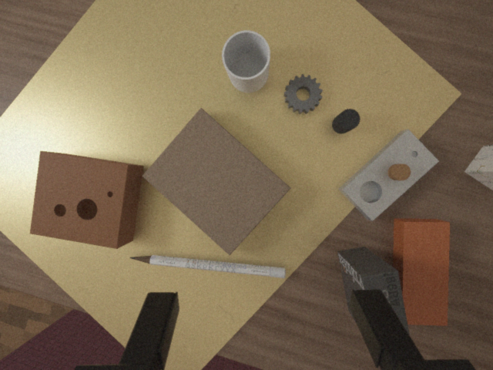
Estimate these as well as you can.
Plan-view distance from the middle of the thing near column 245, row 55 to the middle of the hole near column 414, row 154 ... 6 inches
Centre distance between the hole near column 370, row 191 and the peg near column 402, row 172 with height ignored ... 1 inch
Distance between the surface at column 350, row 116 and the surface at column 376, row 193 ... 3 inches
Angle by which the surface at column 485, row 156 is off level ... 90 deg
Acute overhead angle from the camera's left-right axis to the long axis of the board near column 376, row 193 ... 44 deg
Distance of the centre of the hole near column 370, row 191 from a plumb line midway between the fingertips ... 4 inches
